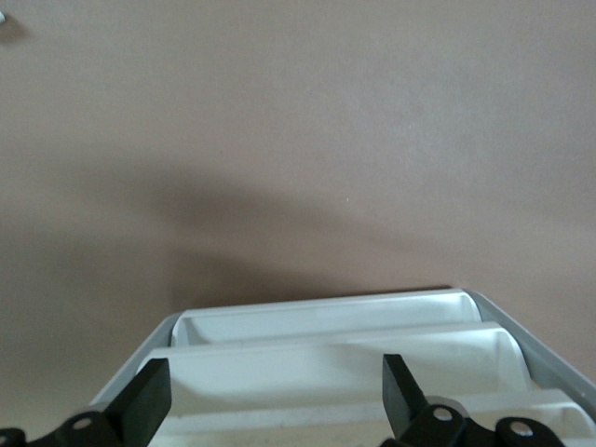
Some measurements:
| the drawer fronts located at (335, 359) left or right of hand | Right |
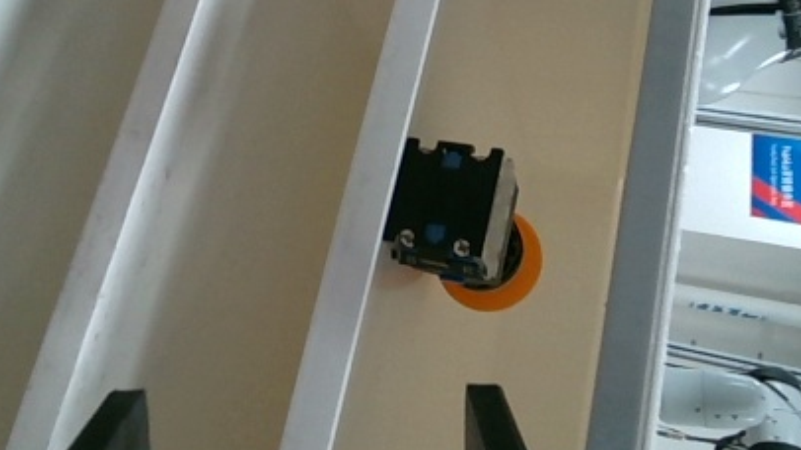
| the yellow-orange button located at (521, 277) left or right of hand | Right |
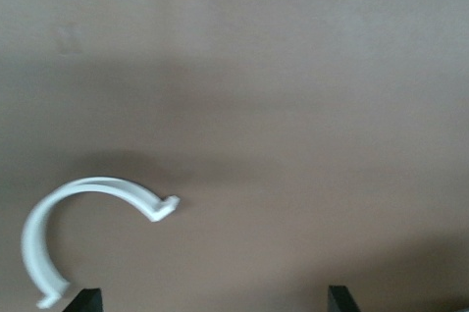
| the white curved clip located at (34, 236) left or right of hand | Left |
